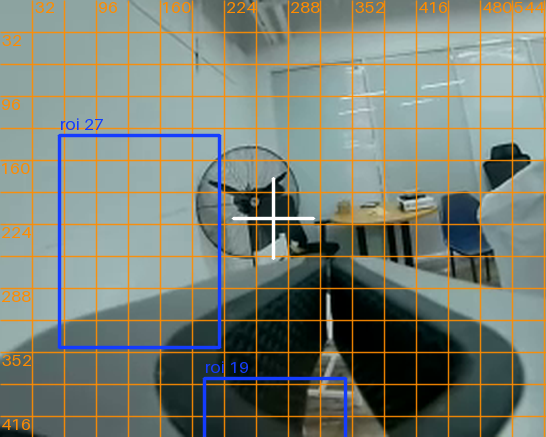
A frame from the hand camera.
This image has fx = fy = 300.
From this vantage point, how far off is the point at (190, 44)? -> 1.88 metres
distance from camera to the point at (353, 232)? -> 3.26 metres
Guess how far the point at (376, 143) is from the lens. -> 3.07 metres
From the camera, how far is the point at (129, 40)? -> 1.26 metres
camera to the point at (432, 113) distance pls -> 2.86 metres
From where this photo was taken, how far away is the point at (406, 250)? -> 2.51 metres
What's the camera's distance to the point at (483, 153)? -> 2.81 metres
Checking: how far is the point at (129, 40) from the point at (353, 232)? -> 2.76 metres
